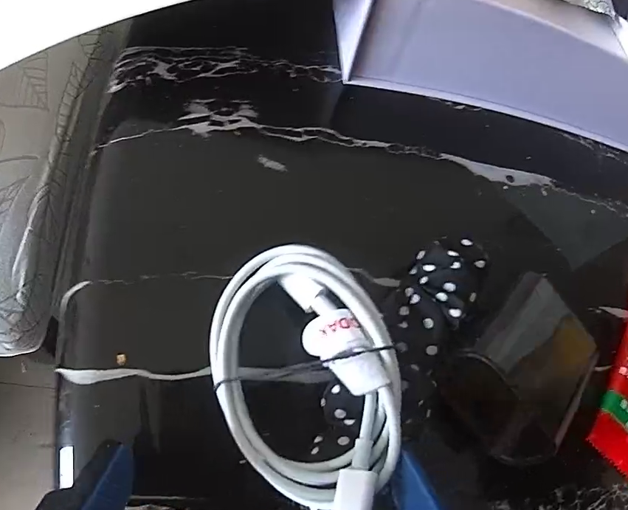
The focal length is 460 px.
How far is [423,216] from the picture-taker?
178mm

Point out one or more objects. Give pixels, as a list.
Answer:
- pale floor (12, 407)

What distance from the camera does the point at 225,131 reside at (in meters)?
0.181

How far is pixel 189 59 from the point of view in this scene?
195 millimetres

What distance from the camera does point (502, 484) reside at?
0.479ft

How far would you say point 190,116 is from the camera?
0.181 m

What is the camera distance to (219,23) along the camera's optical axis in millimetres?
210

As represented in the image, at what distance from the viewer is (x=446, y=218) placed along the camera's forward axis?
0.180 meters

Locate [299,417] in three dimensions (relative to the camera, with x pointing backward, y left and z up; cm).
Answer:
(-13.5, 0.4, -5.1)

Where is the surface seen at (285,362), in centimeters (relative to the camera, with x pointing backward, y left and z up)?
(-14.1, 0.9, -3.4)

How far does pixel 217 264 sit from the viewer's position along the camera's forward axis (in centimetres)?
15.5
